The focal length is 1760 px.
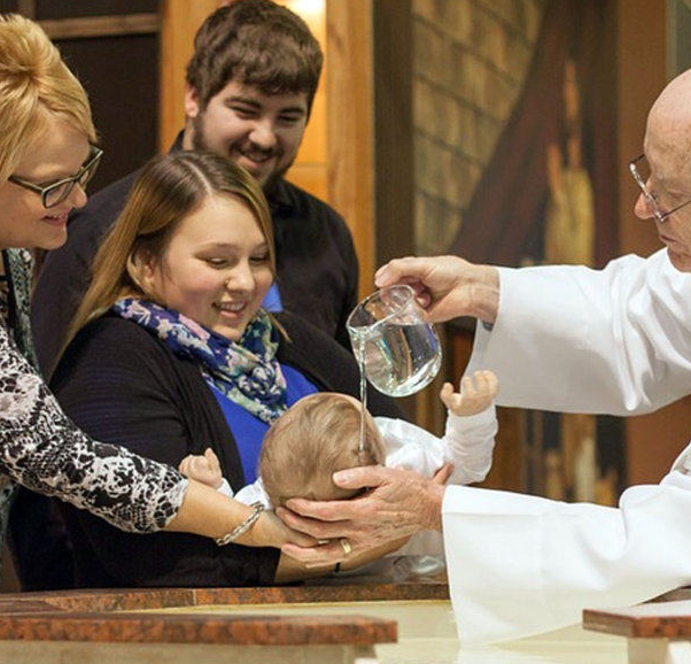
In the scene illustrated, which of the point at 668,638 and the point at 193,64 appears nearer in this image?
the point at 668,638

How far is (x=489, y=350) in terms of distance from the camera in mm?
3735

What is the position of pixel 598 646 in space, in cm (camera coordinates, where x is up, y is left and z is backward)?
(-48, -39, -271)

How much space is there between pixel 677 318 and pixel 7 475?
1443 mm

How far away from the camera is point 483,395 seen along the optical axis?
10.3 ft

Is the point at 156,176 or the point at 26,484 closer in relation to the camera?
the point at 26,484

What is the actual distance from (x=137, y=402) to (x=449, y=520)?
64cm

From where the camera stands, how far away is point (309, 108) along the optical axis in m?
4.19

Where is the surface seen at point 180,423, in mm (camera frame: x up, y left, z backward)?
(-165, 297, -3167)

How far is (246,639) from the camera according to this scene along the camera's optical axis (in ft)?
6.74

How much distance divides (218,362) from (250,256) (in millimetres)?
234

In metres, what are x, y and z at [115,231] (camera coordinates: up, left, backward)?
(0.19, 0.45, -3.40)

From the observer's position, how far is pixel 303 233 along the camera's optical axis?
14.1 feet

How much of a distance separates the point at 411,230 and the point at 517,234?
5.86 feet

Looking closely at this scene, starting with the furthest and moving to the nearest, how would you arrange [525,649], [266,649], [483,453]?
[483,453] → [525,649] → [266,649]

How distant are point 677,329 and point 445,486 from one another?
86 cm

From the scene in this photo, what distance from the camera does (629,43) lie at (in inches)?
370

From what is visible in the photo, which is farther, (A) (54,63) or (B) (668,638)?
(A) (54,63)

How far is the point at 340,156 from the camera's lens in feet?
18.9

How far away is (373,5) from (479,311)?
254 cm

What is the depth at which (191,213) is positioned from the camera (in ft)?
11.0

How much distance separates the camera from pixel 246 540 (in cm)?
302

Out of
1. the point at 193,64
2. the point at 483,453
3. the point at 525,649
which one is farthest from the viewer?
the point at 193,64
